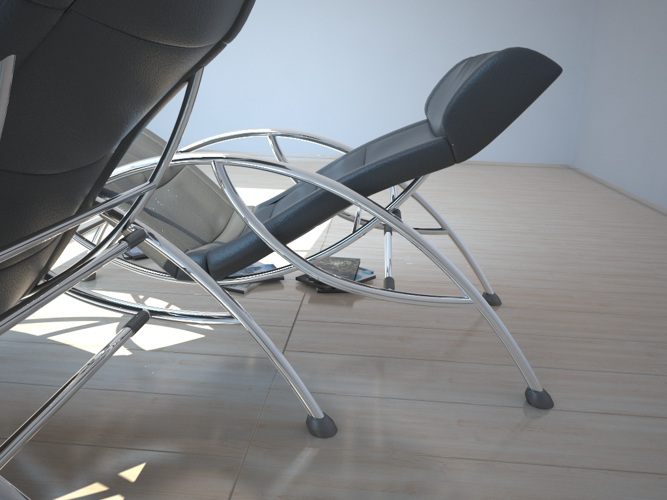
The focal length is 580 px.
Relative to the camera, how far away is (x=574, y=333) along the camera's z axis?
2.10 metres

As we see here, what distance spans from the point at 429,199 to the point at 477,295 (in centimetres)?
287

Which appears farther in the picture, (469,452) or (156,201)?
(156,201)

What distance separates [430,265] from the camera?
281 centimetres

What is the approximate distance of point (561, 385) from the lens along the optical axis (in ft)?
5.71

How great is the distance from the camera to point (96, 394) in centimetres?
161

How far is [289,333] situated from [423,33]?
15.5 feet

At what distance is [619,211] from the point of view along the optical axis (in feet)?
13.5

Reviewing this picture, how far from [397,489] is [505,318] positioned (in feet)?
3.64

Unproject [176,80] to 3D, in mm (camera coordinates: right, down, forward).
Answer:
(-287, -310, 1057)

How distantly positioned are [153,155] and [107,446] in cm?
107

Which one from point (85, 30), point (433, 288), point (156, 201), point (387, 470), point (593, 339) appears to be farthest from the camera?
point (433, 288)

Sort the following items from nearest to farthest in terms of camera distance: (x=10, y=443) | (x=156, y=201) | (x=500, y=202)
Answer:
(x=10, y=443) → (x=156, y=201) → (x=500, y=202)

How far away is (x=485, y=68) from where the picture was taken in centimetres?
142

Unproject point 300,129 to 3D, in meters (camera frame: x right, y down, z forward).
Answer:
(-0.36, -1.31, 6.28)

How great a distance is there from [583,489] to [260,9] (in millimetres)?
5720

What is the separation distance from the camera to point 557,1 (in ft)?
18.7

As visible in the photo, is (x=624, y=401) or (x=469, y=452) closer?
(x=469, y=452)

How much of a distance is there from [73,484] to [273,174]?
4122 millimetres

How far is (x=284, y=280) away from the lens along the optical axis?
254cm

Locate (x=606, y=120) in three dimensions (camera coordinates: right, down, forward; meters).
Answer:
(2.48, -1.18, 5.24)

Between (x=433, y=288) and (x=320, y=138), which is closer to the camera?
(x=320, y=138)

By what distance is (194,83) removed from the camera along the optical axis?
3.89 ft
